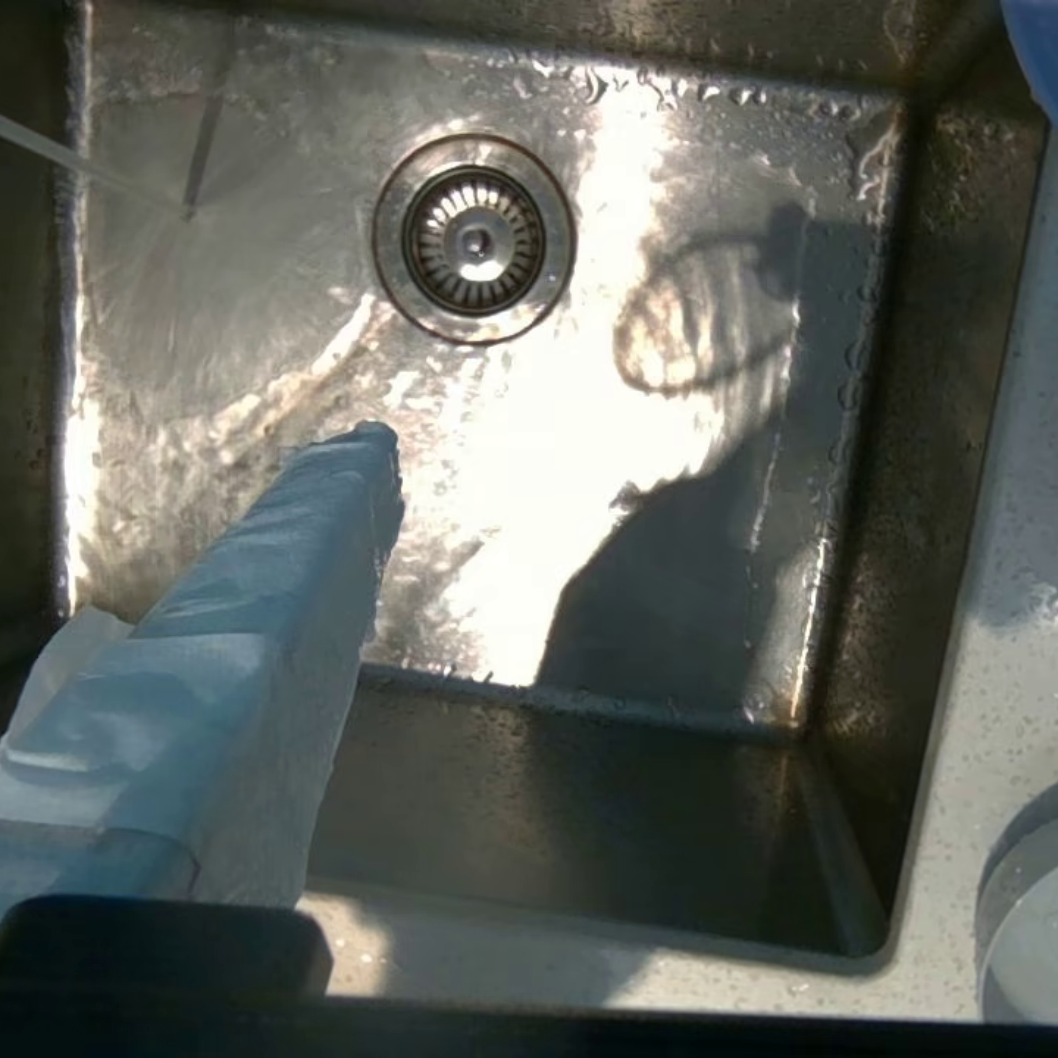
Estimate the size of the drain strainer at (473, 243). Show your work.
True size ≈ 11.5 cm
Edges: (473, 137), (473, 341)
Size in the image = 341 − 137 = 204 px
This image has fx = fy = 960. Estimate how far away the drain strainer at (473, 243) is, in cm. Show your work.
Depth = focal length × true size / size in the image = 960 × 11.5 / 204 = 54.1 cm
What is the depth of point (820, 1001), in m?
0.37
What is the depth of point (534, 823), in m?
0.46
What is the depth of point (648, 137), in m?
0.54
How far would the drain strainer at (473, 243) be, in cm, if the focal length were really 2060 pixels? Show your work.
Depth = focal length × true size / size in the image = 2060 × 11.5 / 204 = 116.1 cm
